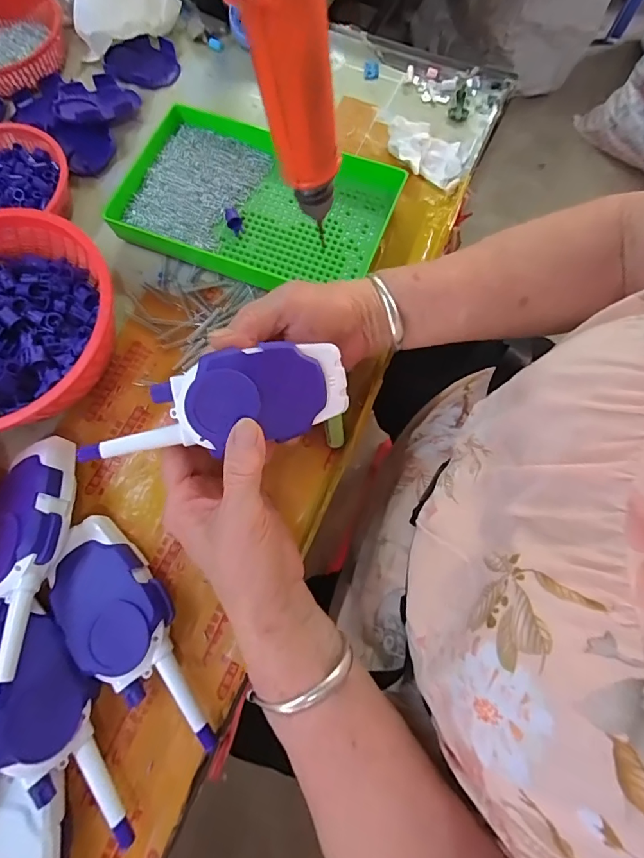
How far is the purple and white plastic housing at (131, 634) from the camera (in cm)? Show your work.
Edge pixels: (98, 515), (206, 752)
Actual size ≈ 18.0 cm
Size in the image = √((206 − 98)² + (752 − 515)²) = 260 px
Focal length ≈ 450 px
Depth = focal length × actual size / size in the image = 450 × 18.0 / 260 = 31.2 cm
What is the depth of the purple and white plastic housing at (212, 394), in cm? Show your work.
Edge pixels: (76, 451), (347, 390)
Actual size ≈ 17.5 cm
Size in the image = √((347 − 76)² + (451 − 390)²) = 278 px
Depth = focal length × actual size / size in the image = 450 × 17.5 / 278 = 28.3 cm
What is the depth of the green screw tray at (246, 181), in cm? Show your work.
Edge pixels: (129, 169), (380, 244)
Actual size ≈ 24.7 cm
Size in the image = √((380 − 129)² + (244 − 169)²) = 262 px
Depth = focal length × actual size / size in the image = 450 × 24.7 / 262 = 42.4 cm
